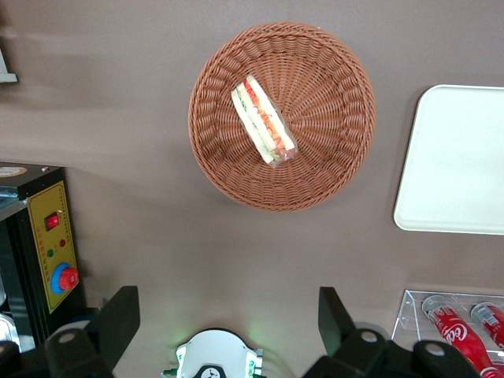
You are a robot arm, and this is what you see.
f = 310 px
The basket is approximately 11.4 inches in width.
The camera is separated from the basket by 19.4 inches.
